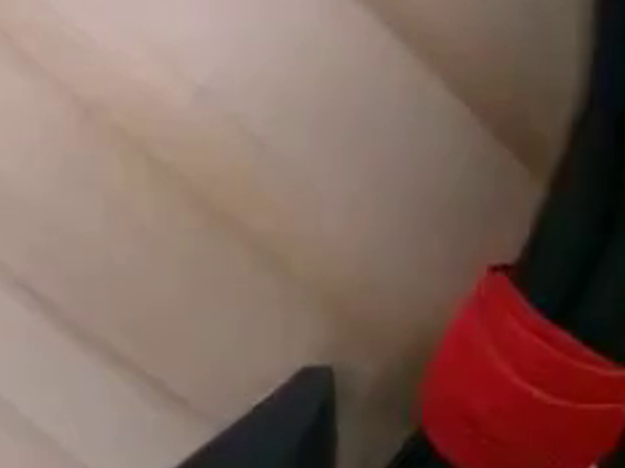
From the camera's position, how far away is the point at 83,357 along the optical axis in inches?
4.15

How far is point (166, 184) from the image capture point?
0.097 meters

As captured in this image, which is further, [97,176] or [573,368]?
[97,176]

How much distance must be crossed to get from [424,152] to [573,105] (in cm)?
1.6

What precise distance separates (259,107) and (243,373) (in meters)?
0.032

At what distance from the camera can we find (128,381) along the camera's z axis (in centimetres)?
10.6

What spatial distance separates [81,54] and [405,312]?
1.76 inches

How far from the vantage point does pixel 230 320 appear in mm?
101

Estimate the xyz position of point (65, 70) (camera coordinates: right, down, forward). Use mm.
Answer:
(-26, -17, 94)

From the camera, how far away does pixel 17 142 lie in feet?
0.321

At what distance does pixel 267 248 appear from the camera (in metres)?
0.097

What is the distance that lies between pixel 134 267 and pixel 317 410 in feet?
0.091

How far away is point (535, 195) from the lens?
0.296 ft

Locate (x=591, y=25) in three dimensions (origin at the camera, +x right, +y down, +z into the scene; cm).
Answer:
(2.7, -2.0, 8.2)

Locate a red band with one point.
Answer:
[527,378]

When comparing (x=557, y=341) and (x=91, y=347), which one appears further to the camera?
(x=91, y=347)

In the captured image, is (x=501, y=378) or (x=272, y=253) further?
(x=272, y=253)

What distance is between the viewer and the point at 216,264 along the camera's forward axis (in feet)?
0.324
